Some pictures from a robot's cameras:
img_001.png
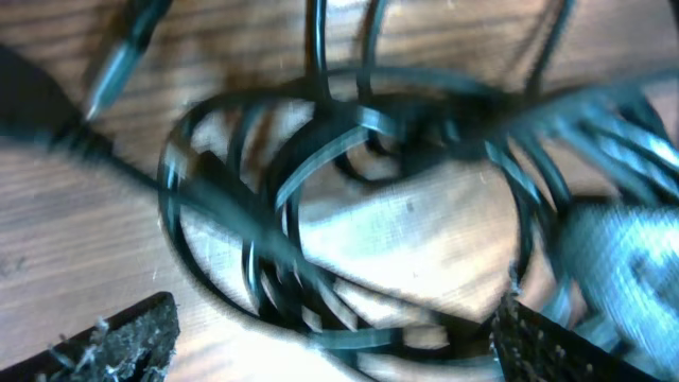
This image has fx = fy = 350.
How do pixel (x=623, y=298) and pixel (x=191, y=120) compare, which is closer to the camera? pixel (x=623, y=298)
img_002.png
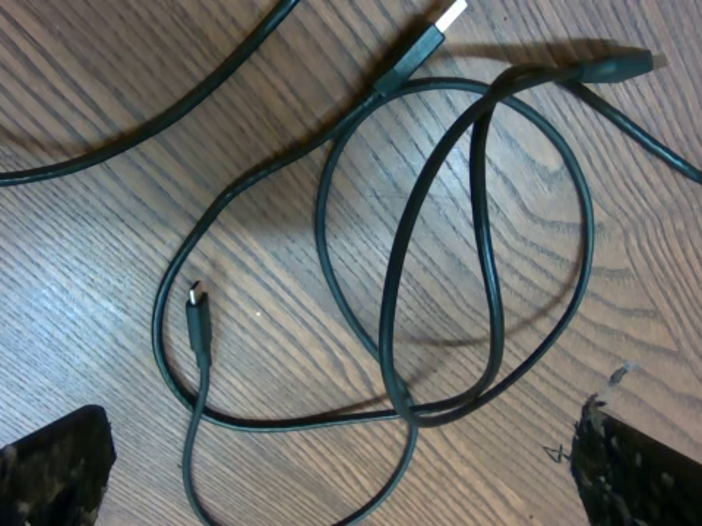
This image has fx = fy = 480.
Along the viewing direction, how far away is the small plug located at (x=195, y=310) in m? 0.199
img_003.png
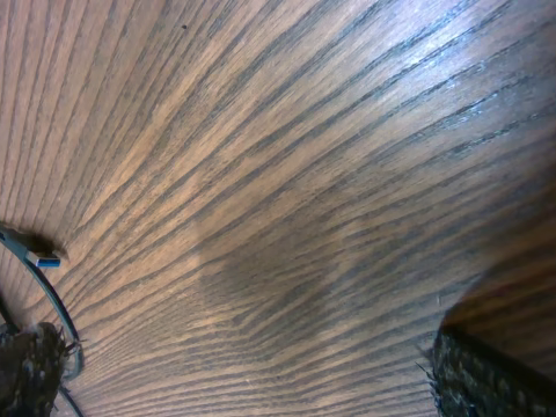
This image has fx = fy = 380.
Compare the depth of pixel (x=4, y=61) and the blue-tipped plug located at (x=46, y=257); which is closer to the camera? pixel (x=4, y=61)
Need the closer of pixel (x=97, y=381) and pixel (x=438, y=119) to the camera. pixel (x=438, y=119)
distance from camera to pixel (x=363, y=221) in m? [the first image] 0.152
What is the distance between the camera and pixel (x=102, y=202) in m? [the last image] 0.156
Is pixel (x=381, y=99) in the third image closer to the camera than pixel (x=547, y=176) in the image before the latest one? Yes.
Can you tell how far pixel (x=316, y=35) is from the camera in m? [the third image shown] 0.087
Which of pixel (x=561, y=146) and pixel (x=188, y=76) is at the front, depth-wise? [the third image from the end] pixel (x=188, y=76)
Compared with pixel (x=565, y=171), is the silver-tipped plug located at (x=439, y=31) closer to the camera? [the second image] Yes.
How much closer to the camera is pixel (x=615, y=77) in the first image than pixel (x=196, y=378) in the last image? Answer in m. 0.026
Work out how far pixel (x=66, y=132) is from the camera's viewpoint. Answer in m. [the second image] 0.173
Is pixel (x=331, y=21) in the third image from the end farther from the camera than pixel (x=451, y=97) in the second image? No.
